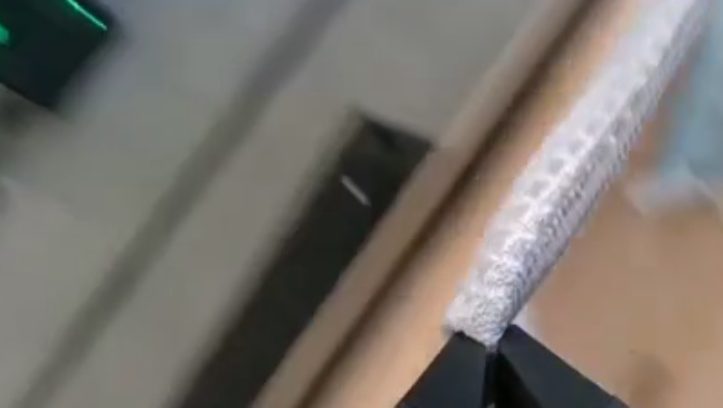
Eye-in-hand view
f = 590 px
Relative to point (339,15), point (0,225) is further back by 42 centimeters.
Measured point to point, point (345,38) and point (339,15) are 12 centimeters apart.
Point (163,53) sits 241 centimeters from the camera.
In camera coordinates, point (191,309) has a depth of 179 centimeters.
Point (231,205) is at a depth of 189 centimeters.
